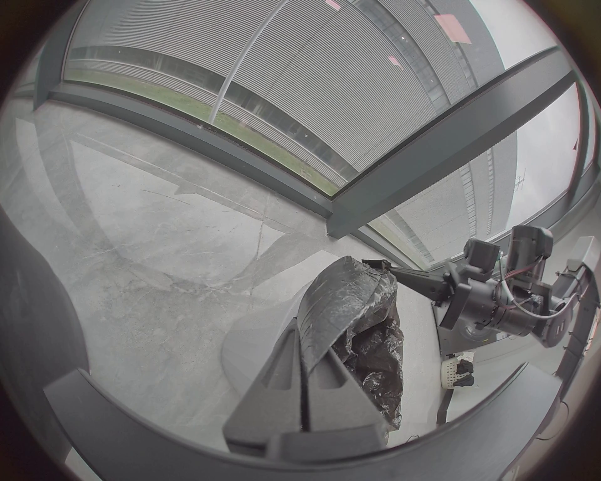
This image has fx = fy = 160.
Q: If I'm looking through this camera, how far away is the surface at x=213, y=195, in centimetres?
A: 38.6
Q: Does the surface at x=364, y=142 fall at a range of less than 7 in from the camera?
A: no
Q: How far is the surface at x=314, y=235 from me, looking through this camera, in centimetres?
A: 57.9
